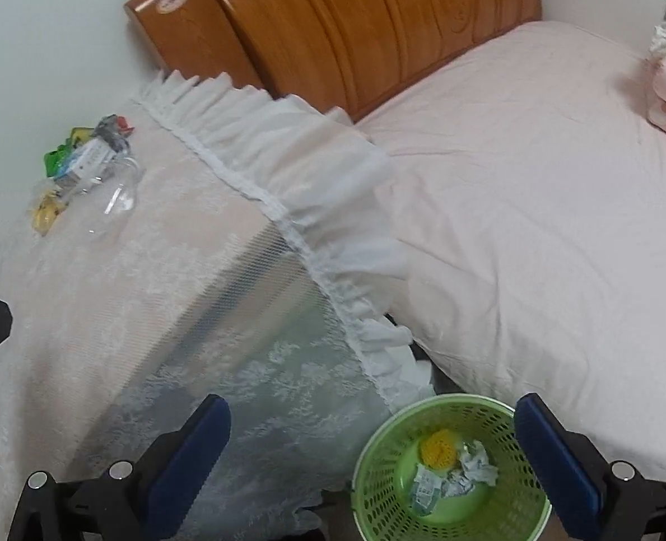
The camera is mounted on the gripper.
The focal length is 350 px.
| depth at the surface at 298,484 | 0.521 m |
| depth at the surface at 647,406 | 0.322 m |
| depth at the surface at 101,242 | 0.303 m |
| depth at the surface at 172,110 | 0.404 m |
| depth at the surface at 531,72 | 0.774 m |
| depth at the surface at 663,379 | 0.329 m |
